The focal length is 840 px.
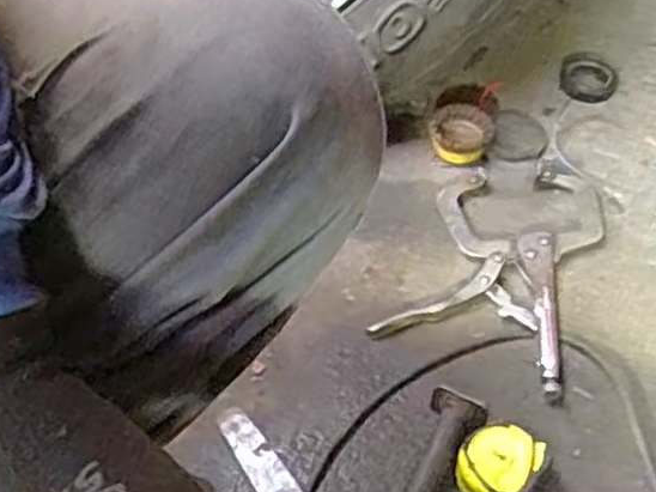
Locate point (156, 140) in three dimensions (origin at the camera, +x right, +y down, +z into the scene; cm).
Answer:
(-6.4, -3.9, 31.9)

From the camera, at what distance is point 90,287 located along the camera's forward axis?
32.9cm

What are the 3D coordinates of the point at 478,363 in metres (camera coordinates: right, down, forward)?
(0.133, 0.104, 0.738)

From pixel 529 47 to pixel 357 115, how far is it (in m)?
0.785

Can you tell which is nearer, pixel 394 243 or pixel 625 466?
pixel 625 466

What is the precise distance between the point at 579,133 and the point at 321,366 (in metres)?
0.424

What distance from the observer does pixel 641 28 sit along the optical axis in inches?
42.65

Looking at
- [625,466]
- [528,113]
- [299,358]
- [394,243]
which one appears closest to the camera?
[625,466]

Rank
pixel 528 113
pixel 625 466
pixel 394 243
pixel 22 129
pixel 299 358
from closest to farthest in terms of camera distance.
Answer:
pixel 22 129 → pixel 625 466 → pixel 299 358 → pixel 394 243 → pixel 528 113

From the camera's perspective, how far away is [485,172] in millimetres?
881

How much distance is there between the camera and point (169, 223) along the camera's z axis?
0.325 m

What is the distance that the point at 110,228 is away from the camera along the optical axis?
12.76 inches

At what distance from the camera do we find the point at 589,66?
1.016m

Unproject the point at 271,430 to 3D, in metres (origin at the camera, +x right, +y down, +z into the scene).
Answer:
(-0.047, 0.154, 0.704)

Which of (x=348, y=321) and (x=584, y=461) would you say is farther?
(x=348, y=321)

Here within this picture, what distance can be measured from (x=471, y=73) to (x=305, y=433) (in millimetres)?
526

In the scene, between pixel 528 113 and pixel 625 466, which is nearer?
pixel 625 466

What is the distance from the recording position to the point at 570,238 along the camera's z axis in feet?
2.710

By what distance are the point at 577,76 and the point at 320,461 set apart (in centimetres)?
58.8

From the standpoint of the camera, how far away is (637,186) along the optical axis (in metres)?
0.893

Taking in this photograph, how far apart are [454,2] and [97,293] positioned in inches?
20.23

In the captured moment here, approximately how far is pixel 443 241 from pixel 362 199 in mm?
460

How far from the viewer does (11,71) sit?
321 millimetres
